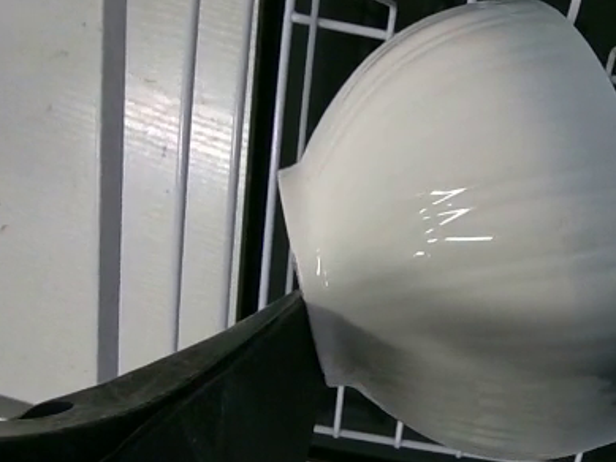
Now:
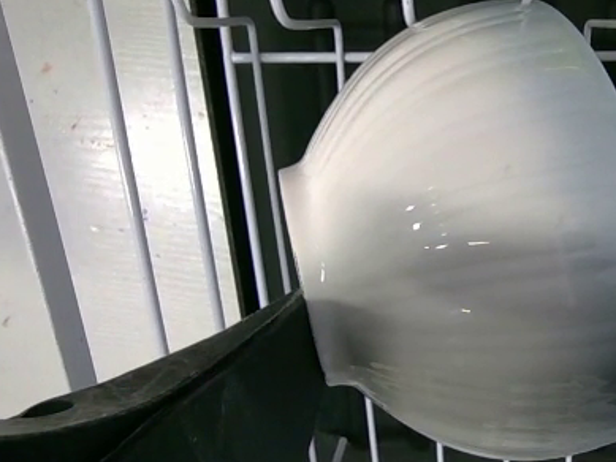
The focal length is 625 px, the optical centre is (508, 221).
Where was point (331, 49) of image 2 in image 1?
[383, 27]
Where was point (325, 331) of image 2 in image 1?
moved
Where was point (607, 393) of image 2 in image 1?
moved
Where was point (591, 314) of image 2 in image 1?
moved
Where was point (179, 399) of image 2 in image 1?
on the gripper
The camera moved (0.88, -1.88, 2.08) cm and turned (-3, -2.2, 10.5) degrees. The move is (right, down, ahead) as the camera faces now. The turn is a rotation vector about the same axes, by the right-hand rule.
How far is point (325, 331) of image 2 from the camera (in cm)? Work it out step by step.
Match in image 1: it moved, so can't triangulate
Depth ≈ 12.7 cm
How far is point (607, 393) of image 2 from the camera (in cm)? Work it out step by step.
Match in image 1: it moved, so can't triangulate
Depth ≈ 12.2 cm
